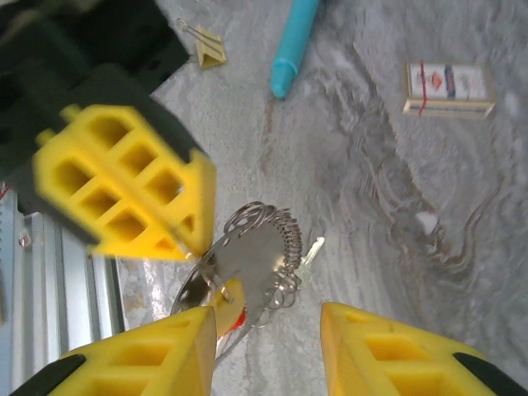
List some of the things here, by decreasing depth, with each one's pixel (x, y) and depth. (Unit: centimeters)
1. yellow binder clip: [209, 46]; 40.8 cm
2. teal marker: [288, 59]; 36.9 cm
3. playing card box: [464, 91]; 34.1 cm
4. silver key: [304, 271]; 29.0 cm

